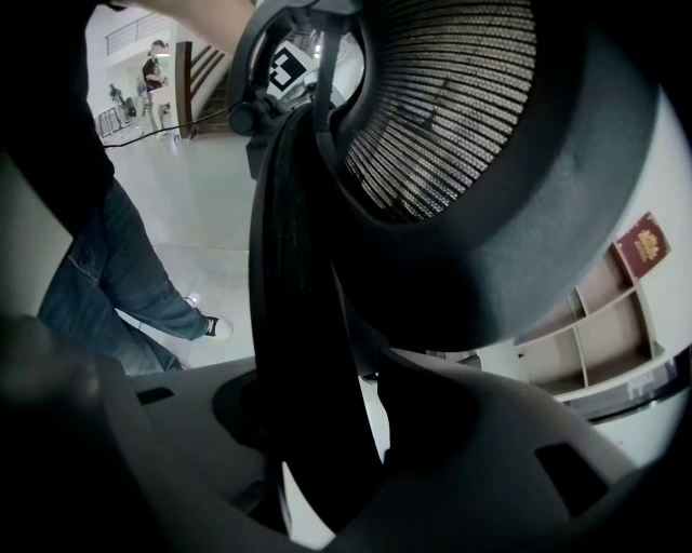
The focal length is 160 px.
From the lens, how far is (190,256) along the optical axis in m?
0.841

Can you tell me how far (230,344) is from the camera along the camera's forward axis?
81.0 cm

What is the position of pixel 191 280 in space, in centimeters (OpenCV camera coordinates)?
(-104.1, 6.0, 89.1)

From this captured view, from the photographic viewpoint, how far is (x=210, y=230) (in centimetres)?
78.3

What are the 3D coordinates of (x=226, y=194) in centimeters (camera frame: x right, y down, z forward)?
(-58.0, -38.2, 67.2)

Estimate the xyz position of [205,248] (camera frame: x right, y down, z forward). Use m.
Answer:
(-0.849, -0.140, 0.836)

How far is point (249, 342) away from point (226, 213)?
745 millimetres

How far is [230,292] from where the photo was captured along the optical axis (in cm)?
95.7

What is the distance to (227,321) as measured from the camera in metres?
0.864

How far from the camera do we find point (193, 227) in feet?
2.417

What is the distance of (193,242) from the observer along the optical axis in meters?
0.793

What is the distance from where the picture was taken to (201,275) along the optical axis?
932mm

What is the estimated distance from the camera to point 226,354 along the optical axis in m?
0.771
